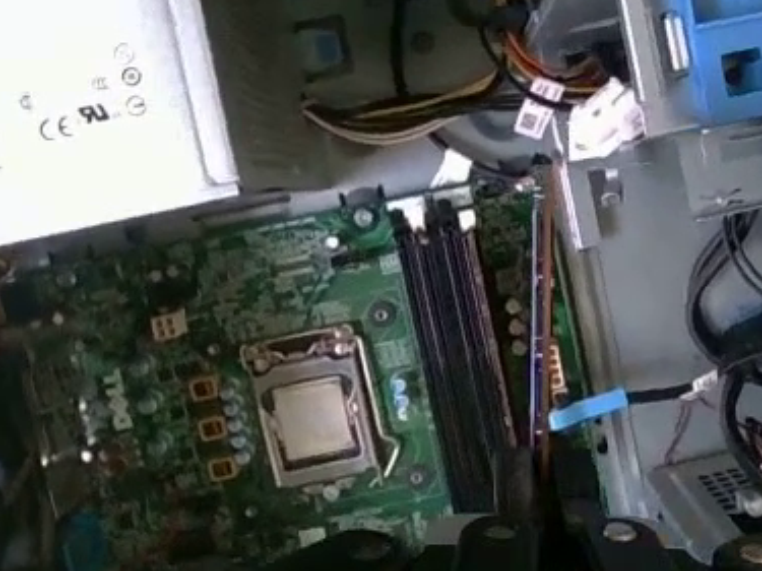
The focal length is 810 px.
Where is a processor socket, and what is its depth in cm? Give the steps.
Pixel: (322, 423)
Edge pixels: (301, 334), (341, 479)
Apparent span = √((341 - 301)² + (479 - 334)²) = 150 px
Actual span ≈ 6.7 cm
Distance = focal length × actual span / apparent span = 810 × 6.7 / 150 = 36.2 cm
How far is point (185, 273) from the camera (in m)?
0.349
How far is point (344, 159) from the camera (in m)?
0.357
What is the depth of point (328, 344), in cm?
35.0
